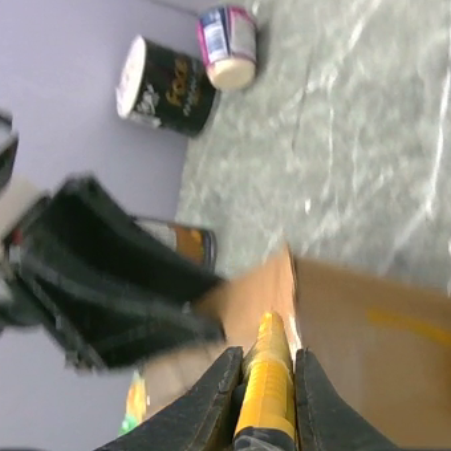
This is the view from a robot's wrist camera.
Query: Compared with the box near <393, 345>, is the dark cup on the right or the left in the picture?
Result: left
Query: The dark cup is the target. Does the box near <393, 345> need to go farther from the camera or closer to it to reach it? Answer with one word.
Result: farther
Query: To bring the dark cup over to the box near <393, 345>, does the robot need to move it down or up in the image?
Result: down
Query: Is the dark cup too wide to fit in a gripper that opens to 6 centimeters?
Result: yes
